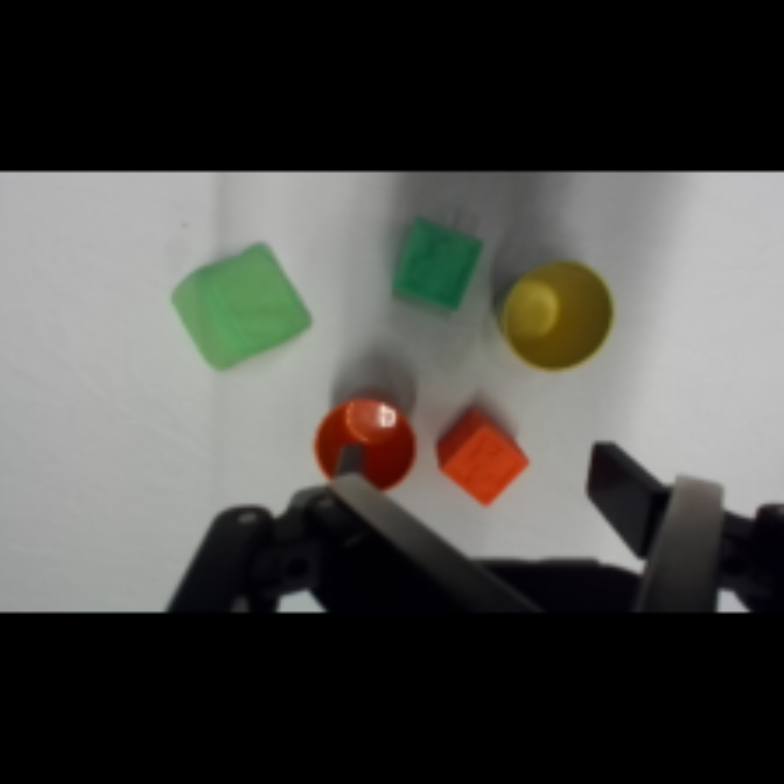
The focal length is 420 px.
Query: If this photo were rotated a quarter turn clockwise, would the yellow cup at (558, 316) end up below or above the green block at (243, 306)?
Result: below
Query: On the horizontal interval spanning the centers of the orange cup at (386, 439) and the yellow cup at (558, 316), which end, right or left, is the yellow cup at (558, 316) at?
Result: right
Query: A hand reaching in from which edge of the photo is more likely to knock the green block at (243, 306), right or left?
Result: left
